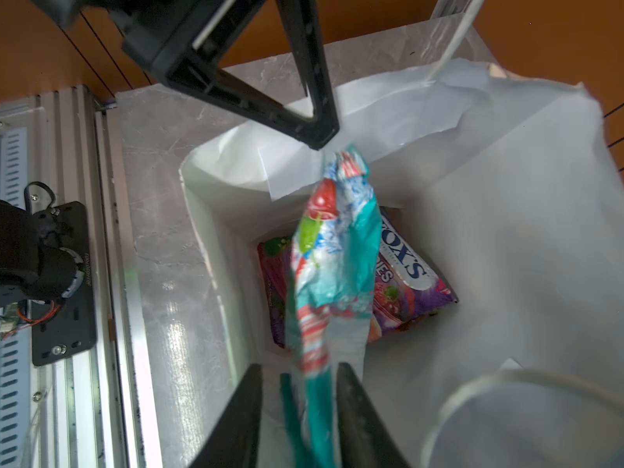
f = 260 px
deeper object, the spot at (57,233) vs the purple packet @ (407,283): the spot at (57,233)
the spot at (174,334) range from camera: 34.1 centimetres
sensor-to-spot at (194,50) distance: 8.3 centimetres
